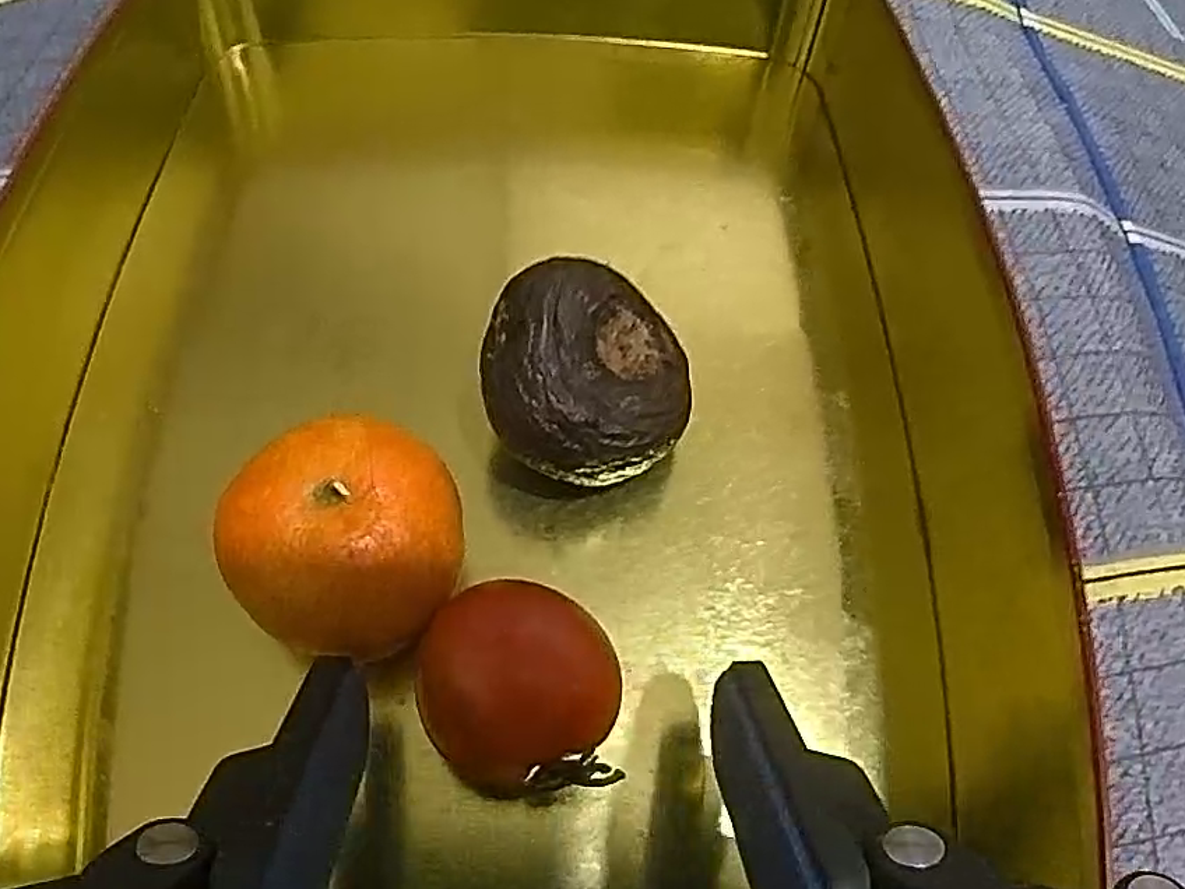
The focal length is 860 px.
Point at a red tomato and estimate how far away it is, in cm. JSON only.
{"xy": [519, 700], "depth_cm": 11.8}
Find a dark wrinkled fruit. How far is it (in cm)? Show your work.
Position in the image: (584, 369)
Edges: (584, 259), (584, 491)
Apparent span = 491 - 259 = 232 px
Real span ≈ 4.0 cm
Depth = focal length * real span / apparent span = 860 * 4.0 / 232 = 14.8 cm
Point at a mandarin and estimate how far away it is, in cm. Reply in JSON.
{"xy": [340, 533], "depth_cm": 12.3}
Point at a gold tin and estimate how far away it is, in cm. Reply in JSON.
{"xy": [966, 292], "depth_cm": 14.0}
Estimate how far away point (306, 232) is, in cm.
19.0
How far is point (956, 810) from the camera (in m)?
0.13
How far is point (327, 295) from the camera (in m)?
0.18
